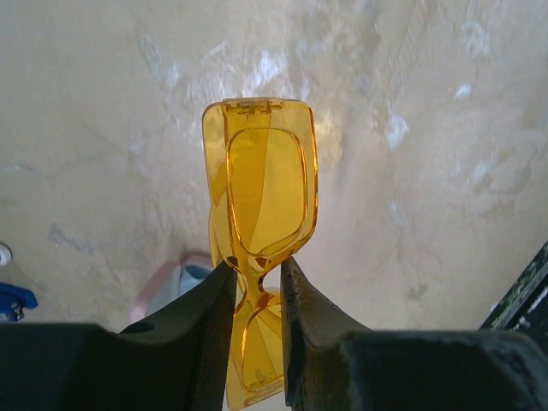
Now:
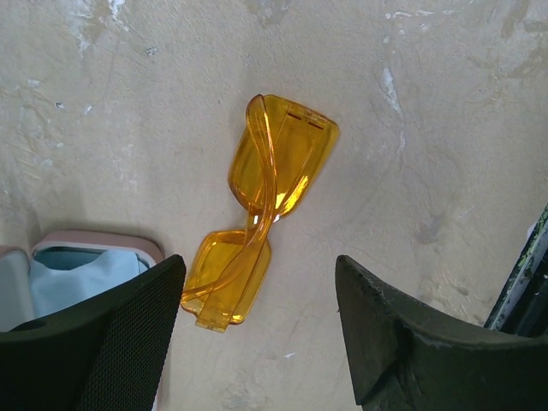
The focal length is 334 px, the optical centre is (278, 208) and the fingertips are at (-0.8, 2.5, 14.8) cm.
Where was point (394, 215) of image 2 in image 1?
[392, 280]
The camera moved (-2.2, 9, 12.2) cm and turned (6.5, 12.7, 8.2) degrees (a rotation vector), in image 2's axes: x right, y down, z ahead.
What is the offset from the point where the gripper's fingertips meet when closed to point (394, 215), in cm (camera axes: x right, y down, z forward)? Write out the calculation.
Match in image 1: (392, 280)
Lens distortion: small
With the camera's turn undone = (392, 280) rotated by (-6.5, -12.7, -8.2) degrees = (328, 304)
Disparity in y = 304 − 215 = 89 px
Pixels from centre = 304 − 208 = 96 px
Depth = (focal length × move down − pixels from centre × move ahead) / disparity = (334 × 9 − 96 × 12.2) / 89 = (3006 − 1171.2) / 89 = 1834.8 / 89 = 20.6 cm
Right of the camera = (x − centre x) × depth / focal length = (394 − 278) × 20.6 / 334 = 7.2 cm
Down from the camera = (y − centre y) × depth / focal length = (215 − 208) × 20.6 / 334 = 0.4 cm
Offset = (right, down, depth) − fingertips = (7.2, 0.4, 20.6) − (-0.8, 2.5, 14.8) = (8.0, -2.1, 5.8) cm
Between the fingers? no
